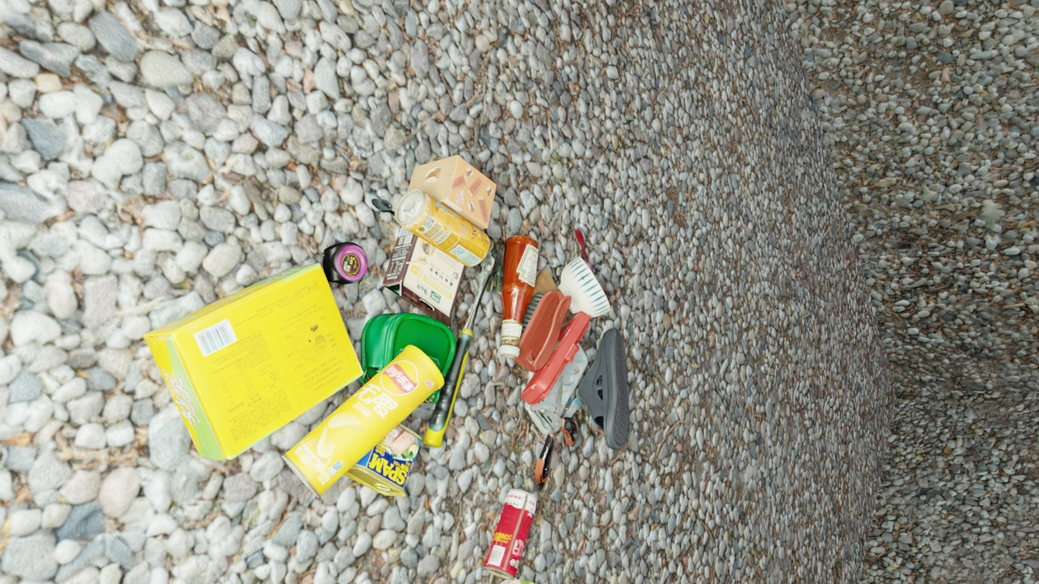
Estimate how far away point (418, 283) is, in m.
1.075
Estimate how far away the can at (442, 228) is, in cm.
107.2
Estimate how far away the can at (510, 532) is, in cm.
120.7
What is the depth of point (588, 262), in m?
1.473
